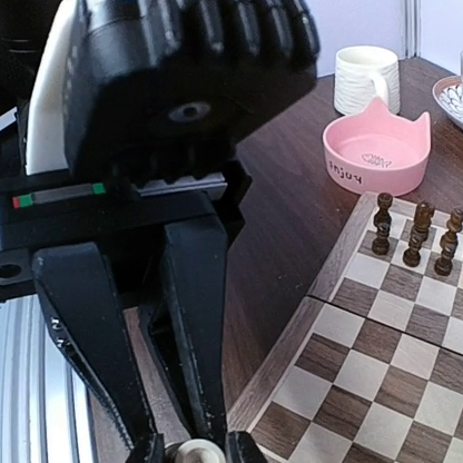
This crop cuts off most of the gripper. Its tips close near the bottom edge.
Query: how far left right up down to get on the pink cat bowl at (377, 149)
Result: 9.0in to the right; 1.2in up.
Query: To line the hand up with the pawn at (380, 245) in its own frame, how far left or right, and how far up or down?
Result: 6.1in to the right; 1.0in down.
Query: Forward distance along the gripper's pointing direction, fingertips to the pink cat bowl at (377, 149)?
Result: 14.3in.
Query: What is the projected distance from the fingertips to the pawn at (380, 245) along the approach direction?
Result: 7.9in.
